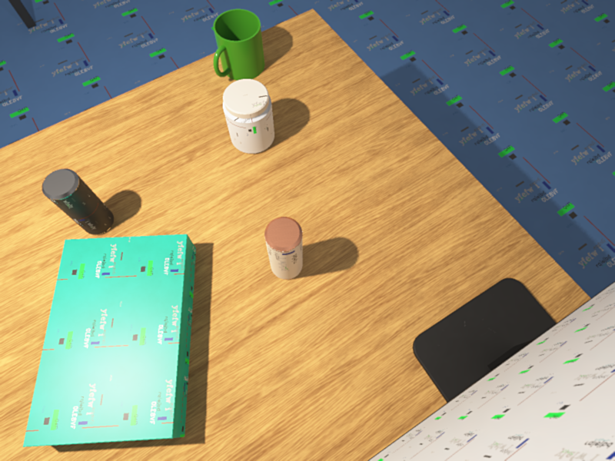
Question: If you measured from the camera, how much farther would the jar at [249, 115] be than the can at [284, 247]?
Answer: Around 12.6 cm.

Question: I need to know which of the mug at [238, 53] and the box at [116, 343] is farther from the camera.
Answer: The mug.

Question: What is the distance between the camera and the point at [219, 44]?
Answer: Around 80.8 cm.

Question: Work out how far the point at [183, 429] is from the camera's viewpoint.
Answer: Around 58.9 cm.

Question: In three-dimensional space, how far apart are the box at [116, 343] and the mug at [238, 53]?
Answer: Around 56.2 cm.

Question: What's the camera depth reading for the point at [100, 208]?
Answer: Around 68.2 cm.

